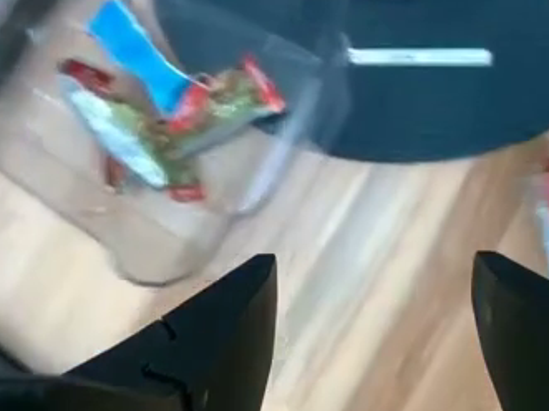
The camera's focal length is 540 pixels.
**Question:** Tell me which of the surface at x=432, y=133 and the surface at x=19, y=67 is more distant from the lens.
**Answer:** The surface at x=19, y=67

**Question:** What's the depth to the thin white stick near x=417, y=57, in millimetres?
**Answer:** About 331 mm

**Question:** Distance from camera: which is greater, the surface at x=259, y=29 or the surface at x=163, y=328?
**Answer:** The surface at x=259, y=29

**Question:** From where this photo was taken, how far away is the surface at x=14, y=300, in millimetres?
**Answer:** About 377 mm

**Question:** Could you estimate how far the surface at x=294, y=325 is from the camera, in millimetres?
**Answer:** About 326 mm

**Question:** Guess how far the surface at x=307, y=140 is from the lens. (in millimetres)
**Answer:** About 341 mm

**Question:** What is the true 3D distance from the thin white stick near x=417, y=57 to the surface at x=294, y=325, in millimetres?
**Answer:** About 184 mm

